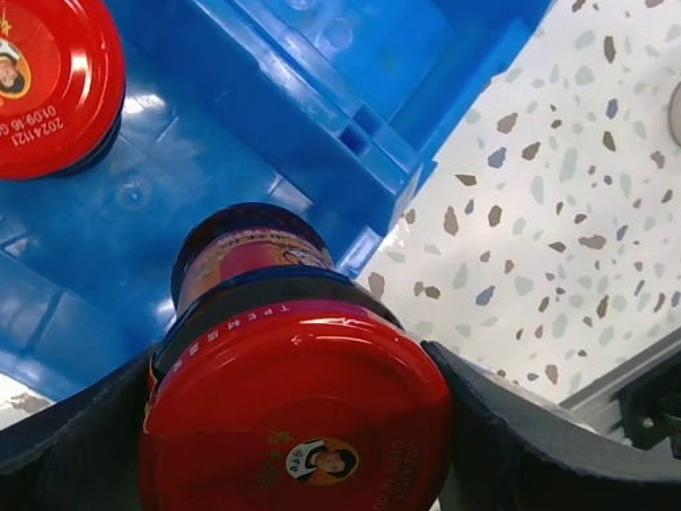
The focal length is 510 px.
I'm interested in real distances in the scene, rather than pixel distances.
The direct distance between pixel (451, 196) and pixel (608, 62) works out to 17.8 cm.
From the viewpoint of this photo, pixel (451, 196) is 36.6 cm away.
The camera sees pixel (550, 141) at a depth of 39.6 cm.
